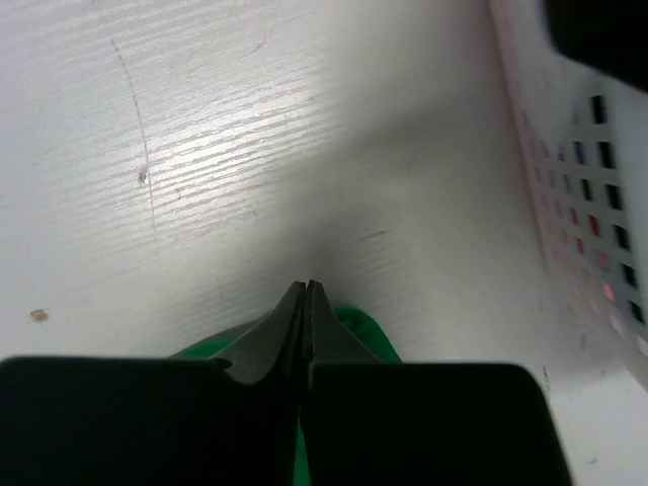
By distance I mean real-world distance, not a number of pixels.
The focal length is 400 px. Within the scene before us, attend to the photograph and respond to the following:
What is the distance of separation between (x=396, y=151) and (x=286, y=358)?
108 mm

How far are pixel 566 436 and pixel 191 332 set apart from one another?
18.8cm

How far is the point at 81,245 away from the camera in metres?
0.159

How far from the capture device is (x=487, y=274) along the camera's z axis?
0.573 feet

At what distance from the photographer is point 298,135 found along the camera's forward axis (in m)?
0.157

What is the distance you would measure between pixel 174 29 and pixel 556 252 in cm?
16.9

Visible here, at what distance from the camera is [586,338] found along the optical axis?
0.185m

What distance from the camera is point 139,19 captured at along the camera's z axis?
0.145m

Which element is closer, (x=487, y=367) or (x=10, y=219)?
(x=487, y=367)

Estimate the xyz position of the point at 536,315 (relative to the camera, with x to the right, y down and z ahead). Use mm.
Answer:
(97, 30, 180)

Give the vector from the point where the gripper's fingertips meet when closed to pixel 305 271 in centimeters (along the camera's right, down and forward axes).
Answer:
(-0.2, -0.7, 1.9)

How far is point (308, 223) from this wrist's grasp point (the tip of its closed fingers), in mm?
31

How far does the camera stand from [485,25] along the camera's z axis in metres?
0.154

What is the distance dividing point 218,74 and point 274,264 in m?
0.078

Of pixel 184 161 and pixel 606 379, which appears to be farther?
pixel 606 379

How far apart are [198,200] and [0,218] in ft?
0.255

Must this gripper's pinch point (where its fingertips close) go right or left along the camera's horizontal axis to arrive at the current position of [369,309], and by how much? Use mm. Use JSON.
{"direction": "right", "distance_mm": 26}

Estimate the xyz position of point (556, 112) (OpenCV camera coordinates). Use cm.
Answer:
(6.9, -4.1, 11.7)

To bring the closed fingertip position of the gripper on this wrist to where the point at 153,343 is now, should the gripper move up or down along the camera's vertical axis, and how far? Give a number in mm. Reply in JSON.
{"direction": "down", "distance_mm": 24}

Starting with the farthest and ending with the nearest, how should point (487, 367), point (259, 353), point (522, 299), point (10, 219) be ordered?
1. point (522, 299)
2. point (10, 219)
3. point (259, 353)
4. point (487, 367)

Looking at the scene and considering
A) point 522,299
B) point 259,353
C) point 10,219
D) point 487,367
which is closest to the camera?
point 487,367

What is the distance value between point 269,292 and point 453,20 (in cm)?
13.1

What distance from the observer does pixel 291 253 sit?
0.544 feet

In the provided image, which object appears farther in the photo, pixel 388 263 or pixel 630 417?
pixel 630 417

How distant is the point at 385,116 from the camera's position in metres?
0.158

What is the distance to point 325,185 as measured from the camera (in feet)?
0.531

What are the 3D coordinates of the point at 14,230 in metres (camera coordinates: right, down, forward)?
(-0.123, -0.007, 0.156)
